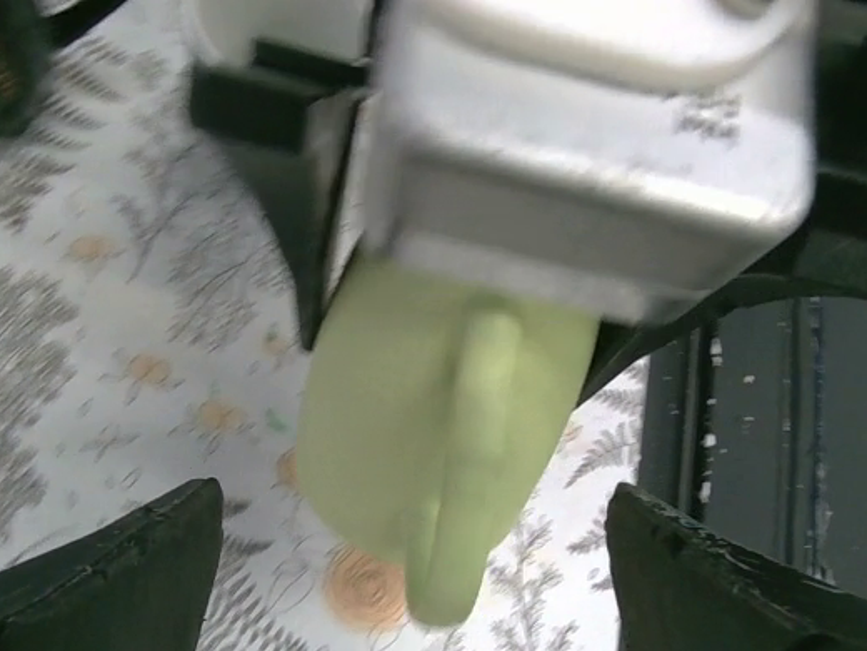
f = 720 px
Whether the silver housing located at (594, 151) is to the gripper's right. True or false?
True
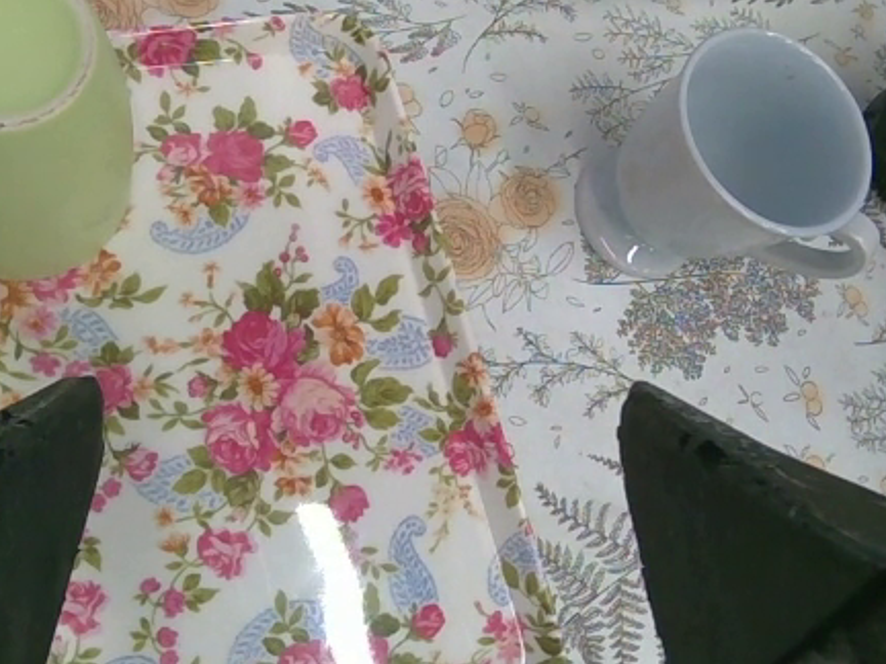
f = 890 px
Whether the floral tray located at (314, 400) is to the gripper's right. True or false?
False
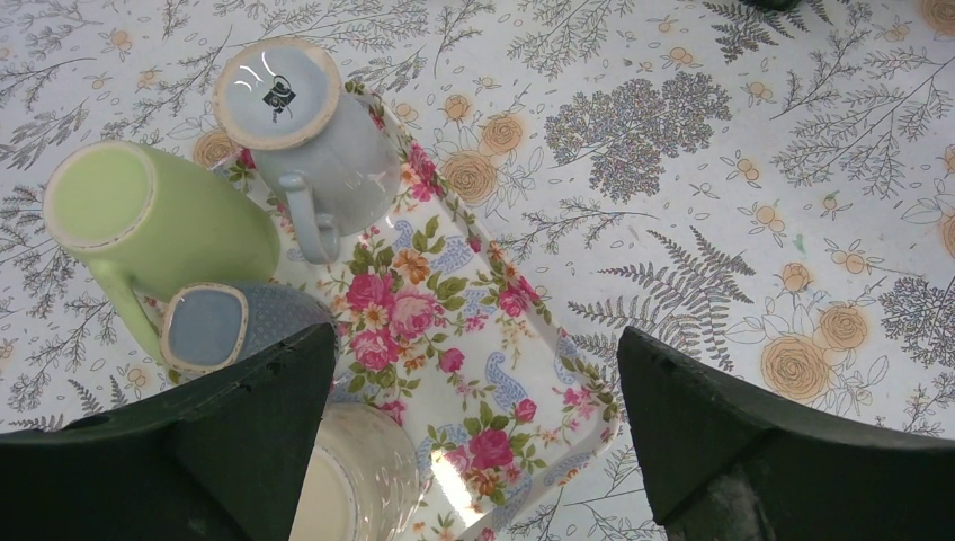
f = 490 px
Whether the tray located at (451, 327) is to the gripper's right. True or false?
False
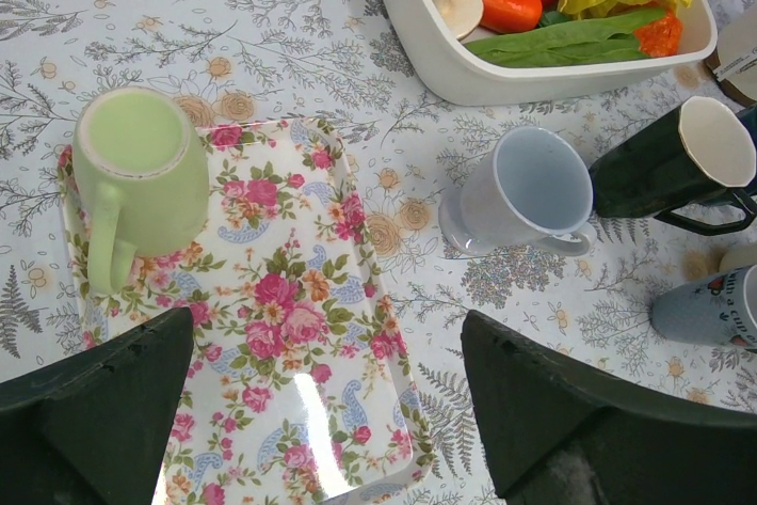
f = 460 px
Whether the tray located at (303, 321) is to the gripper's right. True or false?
False
